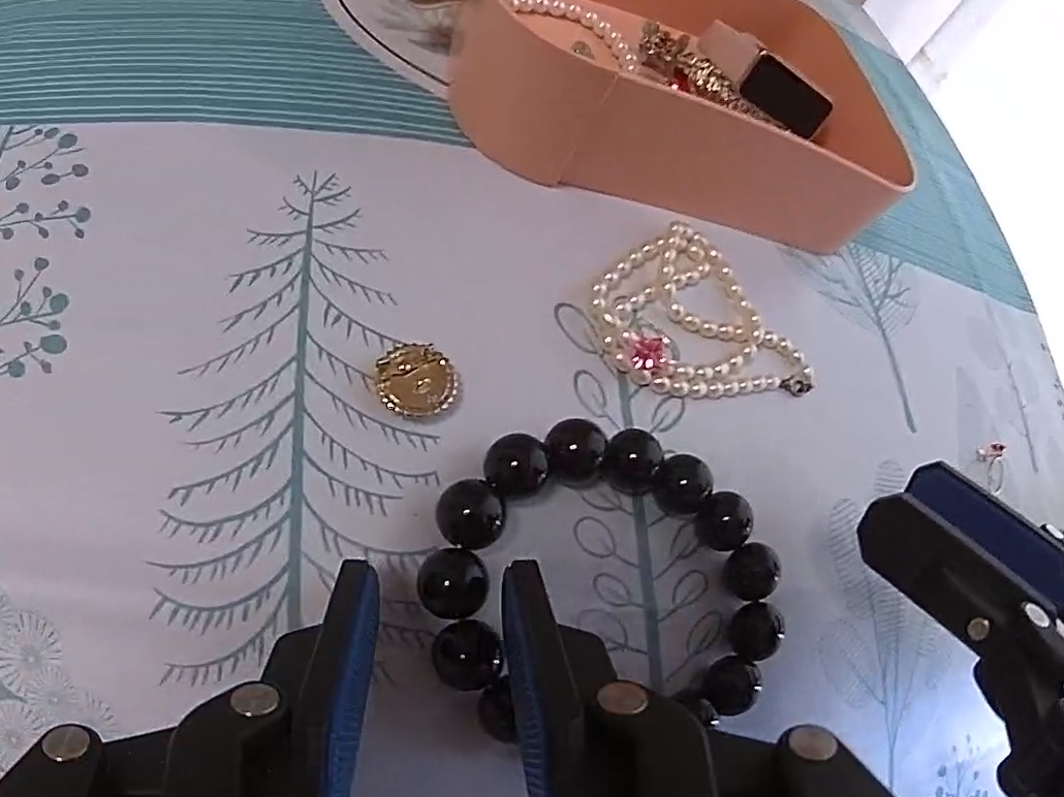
dist the pink box at x=559, y=117 to the gold round pendant at x=415, y=378 (millimetres): 85
the gold round pendant span across (millimetres): 20
depth of the pink box (millimetres): 164
